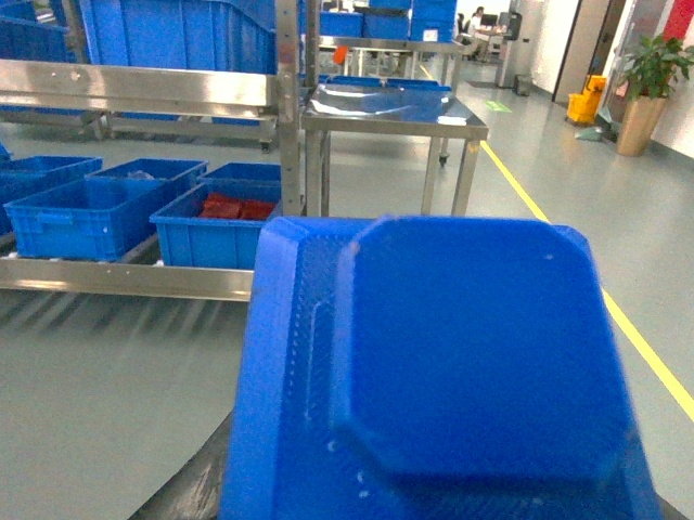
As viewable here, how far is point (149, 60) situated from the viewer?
1011 millimetres

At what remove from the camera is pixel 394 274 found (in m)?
0.07

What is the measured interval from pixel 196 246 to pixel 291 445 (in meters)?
1.34

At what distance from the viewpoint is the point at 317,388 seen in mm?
66

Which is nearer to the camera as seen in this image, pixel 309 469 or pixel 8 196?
pixel 309 469

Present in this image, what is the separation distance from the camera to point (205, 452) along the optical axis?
0.252 feet

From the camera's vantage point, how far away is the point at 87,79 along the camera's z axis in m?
1.02

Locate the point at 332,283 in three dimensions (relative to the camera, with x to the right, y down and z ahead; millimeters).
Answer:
(-4, 2, 72)

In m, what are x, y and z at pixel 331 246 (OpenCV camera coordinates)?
(-0.005, -0.004, 0.077)

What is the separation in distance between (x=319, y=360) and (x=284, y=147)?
1240 millimetres

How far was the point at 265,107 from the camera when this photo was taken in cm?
111.6

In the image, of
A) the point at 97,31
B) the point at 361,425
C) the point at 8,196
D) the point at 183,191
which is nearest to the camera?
the point at 361,425

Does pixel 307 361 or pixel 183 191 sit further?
pixel 183 191

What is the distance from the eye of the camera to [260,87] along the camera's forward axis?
3.403 feet

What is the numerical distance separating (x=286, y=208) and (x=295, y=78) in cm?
37.3

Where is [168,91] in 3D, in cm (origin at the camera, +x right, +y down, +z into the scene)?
(-44.8, -42.5, 103.5)

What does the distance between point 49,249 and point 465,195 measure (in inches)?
51.02

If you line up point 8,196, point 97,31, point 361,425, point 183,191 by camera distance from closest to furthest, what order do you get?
point 361,425, point 97,31, point 8,196, point 183,191

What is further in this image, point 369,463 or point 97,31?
point 97,31

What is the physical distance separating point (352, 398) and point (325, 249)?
28 mm

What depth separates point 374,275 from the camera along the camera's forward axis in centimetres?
6.5

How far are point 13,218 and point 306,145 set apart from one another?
0.90m

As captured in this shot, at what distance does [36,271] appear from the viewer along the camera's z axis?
1.31m
